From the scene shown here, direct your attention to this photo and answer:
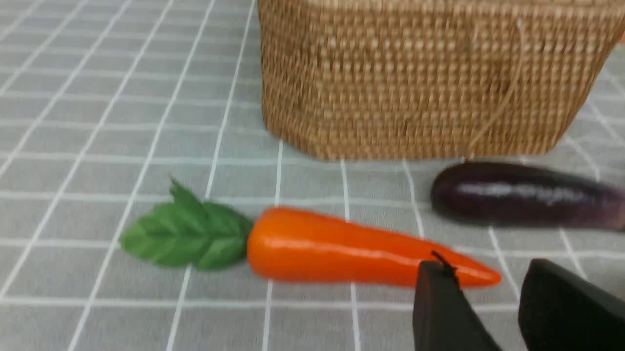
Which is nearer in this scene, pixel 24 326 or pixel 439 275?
pixel 439 275

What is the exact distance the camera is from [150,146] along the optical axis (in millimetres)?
368

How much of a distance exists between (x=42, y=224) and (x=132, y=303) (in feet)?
0.326

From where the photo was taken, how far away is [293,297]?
0.845 ft

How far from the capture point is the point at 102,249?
280 millimetres

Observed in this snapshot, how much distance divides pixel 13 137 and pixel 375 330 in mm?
335

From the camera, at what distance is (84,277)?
0.264m

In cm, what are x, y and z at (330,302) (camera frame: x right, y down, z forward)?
(0.9, 7.0, 25.6)

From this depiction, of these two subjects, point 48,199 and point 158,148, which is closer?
point 48,199

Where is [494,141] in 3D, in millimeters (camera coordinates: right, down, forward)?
(132, -29, 326)

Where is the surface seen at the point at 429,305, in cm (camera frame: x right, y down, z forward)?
(2.4, 2.6, 9.3)

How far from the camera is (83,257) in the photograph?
0.904 ft

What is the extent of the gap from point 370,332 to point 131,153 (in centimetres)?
24.0

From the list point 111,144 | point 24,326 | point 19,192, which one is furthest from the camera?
point 111,144

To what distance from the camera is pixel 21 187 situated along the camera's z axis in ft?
1.061

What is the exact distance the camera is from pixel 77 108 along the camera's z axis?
0.412m

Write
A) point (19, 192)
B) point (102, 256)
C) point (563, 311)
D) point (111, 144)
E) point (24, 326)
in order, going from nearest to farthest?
point (563, 311) → point (24, 326) → point (102, 256) → point (19, 192) → point (111, 144)

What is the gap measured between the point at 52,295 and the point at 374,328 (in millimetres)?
183

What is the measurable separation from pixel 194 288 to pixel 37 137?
0.223 meters

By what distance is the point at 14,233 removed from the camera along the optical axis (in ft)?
0.943

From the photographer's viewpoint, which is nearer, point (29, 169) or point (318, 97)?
point (318, 97)

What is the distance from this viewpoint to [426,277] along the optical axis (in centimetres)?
10.2

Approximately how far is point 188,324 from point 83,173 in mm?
167
